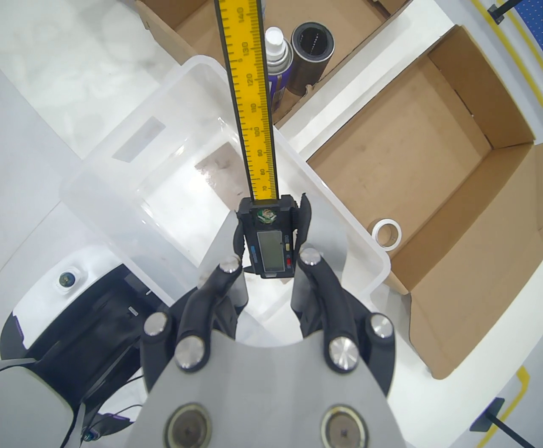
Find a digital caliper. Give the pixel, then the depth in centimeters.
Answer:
[250, 106], 8.8 centimeters

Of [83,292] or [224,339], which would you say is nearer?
[224,339]

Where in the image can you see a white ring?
(387, 233)

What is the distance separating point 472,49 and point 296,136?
0.912 ft

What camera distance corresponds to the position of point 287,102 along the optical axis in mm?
289

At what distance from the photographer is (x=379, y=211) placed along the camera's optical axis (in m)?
0.31

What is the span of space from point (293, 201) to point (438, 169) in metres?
0.33

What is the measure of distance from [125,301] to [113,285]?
2.85 inches

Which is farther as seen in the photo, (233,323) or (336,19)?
(336,19)

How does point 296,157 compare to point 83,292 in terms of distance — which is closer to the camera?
point 296,157

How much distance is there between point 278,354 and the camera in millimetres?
58

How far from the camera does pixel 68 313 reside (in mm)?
597

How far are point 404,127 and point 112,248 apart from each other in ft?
1.36

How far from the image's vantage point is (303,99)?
0.777ft

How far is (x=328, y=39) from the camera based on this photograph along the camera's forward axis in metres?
0.22

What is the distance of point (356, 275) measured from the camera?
26.4 centimetres

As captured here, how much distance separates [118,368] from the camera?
0.65 m

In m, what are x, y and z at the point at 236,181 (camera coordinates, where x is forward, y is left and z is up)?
(0.286, 0.049, 0.047)

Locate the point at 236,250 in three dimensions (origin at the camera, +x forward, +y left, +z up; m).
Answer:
(0.099, 0.017, -0.017)

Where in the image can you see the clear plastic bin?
(127,178)
